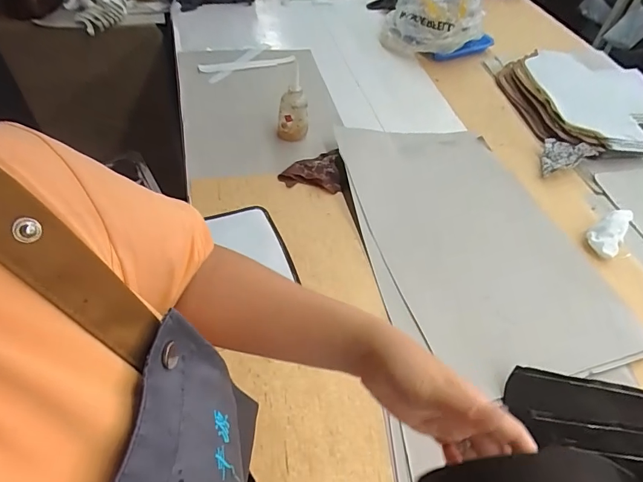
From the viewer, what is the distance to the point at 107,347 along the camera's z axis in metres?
0.209

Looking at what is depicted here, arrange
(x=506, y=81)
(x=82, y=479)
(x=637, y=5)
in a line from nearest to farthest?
1. (x=82, y=479)
2. (x=506, y=81)
3. (x=637, y=5)

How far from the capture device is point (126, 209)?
25.4 cm

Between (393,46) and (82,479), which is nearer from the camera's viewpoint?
(82,479)

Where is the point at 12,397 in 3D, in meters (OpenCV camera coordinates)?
(-0.119, 0.060, 0.164)

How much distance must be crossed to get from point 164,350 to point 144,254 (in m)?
0.066

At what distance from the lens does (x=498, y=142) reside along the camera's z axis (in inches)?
37.59

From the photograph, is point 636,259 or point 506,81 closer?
point 636,259

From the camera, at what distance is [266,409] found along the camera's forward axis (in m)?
0.572

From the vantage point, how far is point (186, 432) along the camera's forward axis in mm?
228

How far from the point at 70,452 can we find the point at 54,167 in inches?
5.21

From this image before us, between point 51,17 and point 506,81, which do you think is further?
point 51,17

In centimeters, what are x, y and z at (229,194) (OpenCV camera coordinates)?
(-17.6, -8.9, 81.6)

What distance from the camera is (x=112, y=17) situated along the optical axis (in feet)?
4.373

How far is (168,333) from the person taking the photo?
236mm

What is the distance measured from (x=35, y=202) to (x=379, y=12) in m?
1.352

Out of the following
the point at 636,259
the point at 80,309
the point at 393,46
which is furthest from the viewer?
the point at 393,46

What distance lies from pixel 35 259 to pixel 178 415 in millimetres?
105

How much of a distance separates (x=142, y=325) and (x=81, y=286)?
4.1 cm

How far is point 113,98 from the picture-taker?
1406mm

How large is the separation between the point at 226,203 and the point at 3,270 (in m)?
0.656

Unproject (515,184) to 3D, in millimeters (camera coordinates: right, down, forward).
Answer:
(408, -119, 899)

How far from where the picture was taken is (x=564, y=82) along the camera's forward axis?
1.126m
